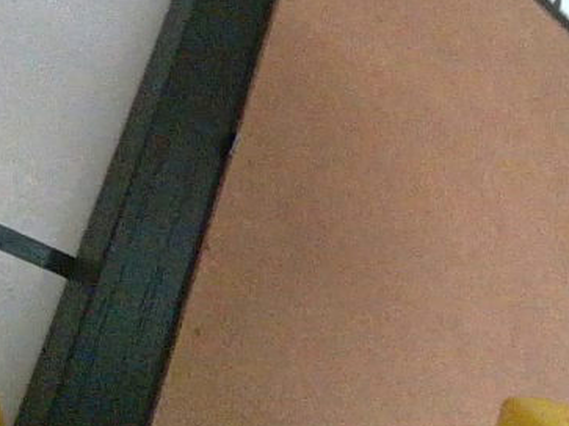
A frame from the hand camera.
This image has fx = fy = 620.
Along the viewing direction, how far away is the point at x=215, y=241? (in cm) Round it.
12 cm
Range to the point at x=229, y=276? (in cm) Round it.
12 cm
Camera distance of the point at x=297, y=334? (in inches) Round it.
5 in
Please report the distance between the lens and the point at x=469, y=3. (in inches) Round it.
8 in
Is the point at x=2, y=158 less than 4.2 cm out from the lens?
no
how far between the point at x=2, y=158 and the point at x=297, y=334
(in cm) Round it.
7 cm
